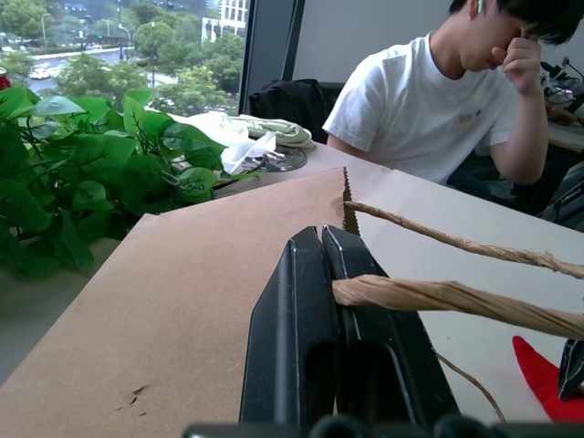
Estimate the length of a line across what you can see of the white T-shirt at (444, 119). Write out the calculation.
Real size ≈ 40.0 cm
Edge pixels: (352, 74), (495, 144)
Size in the image = √((495 − 352)² + (144 − 74)²) = 159 px
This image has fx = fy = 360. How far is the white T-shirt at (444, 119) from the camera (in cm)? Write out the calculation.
Depth = focal length × real size / size in the image = 360 × 40.0 / 159 = 90.6 cm
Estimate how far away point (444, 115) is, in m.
0.856
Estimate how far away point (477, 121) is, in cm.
87.0
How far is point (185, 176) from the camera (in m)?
0.392
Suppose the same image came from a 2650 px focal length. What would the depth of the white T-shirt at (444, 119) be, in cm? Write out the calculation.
Depth = focal length × real size / size in the image = 2650 × 40.0 / 159 = 666.7 cm
